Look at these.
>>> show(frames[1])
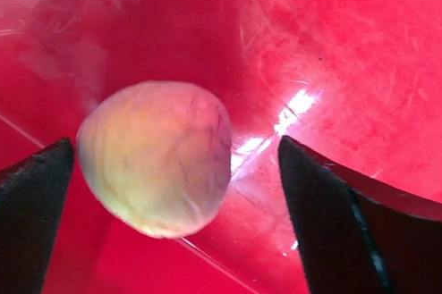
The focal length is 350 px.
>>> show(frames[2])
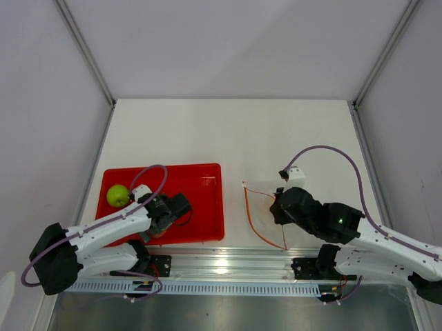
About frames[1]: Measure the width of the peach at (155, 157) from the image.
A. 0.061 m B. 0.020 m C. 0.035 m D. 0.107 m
A

